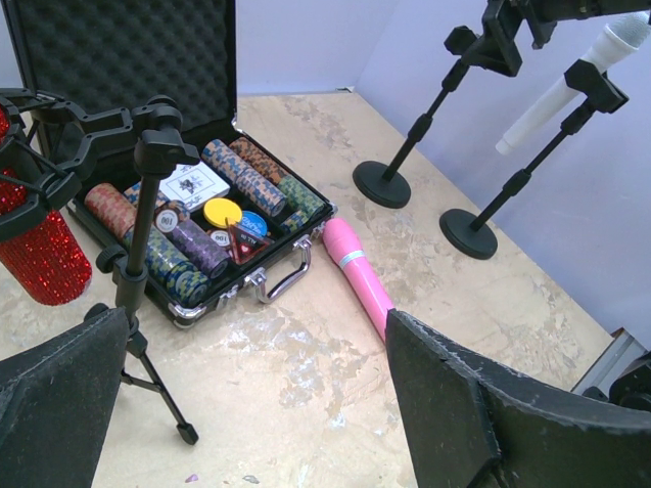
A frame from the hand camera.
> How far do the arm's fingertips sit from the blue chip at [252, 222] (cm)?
43.6 cm
